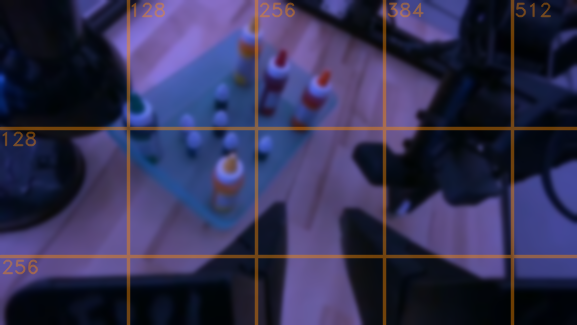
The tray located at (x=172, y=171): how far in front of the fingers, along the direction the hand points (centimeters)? 25.6 cm
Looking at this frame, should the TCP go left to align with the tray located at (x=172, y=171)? Yes
